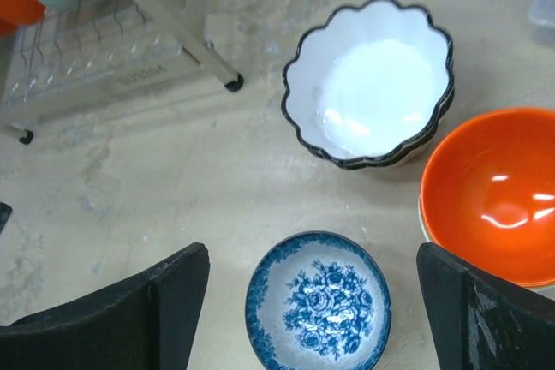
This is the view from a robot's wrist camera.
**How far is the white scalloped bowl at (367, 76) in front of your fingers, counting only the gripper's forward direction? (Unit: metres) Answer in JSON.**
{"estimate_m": 0.222}

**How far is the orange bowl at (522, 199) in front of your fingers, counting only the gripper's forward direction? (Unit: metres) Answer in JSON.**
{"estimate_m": 0.083}

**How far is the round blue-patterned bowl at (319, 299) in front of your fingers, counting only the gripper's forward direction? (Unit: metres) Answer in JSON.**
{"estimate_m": 0.062}

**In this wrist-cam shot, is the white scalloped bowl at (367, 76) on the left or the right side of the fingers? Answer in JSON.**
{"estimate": "right"}

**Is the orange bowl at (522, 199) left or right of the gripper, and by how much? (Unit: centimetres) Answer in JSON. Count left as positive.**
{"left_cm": -14.2}

